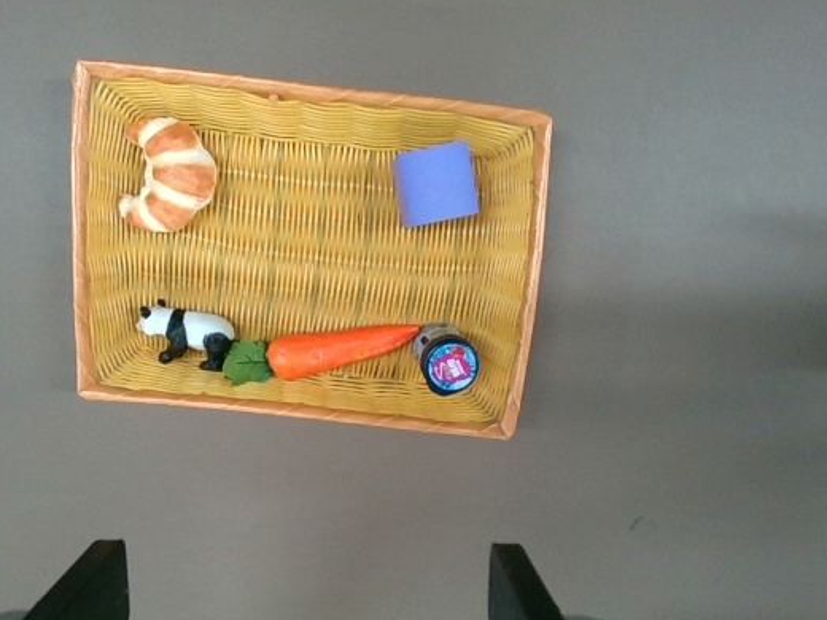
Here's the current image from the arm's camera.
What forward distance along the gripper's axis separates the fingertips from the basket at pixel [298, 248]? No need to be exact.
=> Approximately 43 cm.
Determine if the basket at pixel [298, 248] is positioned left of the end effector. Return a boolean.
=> true
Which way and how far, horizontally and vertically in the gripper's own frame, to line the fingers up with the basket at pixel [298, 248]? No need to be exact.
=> Left: 4 cm, up: 12 cm.
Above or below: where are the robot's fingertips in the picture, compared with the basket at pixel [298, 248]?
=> Below.
